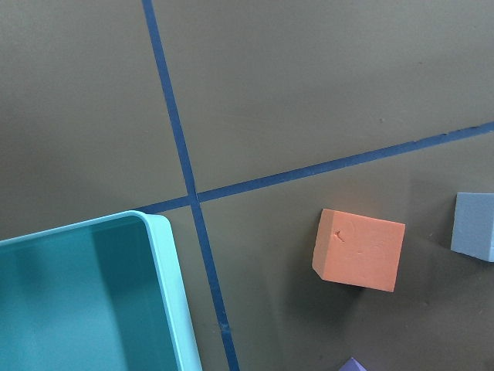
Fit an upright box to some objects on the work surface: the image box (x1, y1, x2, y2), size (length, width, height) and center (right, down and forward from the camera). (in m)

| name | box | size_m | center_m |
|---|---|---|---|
| orange cube | [313, 209, 405, 292] | [0.065, 0.059, 0.059] | [0.098, 0.057, 0.337] |

